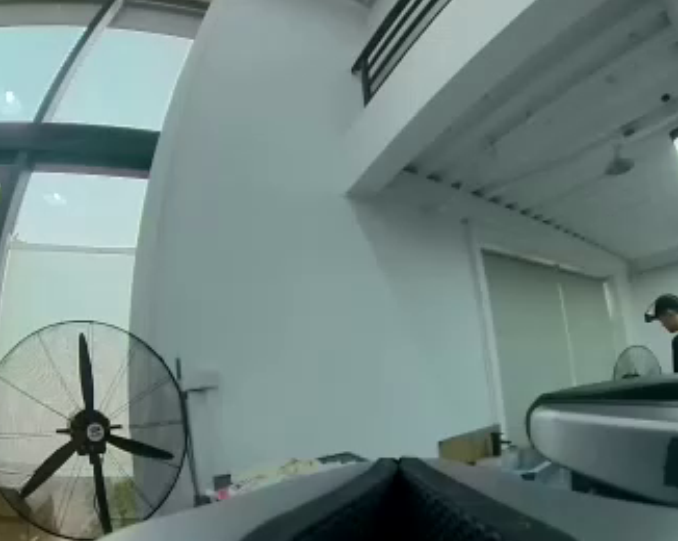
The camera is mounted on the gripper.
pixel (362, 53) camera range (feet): 7.8
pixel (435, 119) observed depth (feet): 4.8
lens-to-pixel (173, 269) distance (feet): 4.8
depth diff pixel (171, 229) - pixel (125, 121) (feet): -1.1
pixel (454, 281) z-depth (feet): 7.4
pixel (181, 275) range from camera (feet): 4.8
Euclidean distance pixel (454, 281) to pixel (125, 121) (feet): 8.3
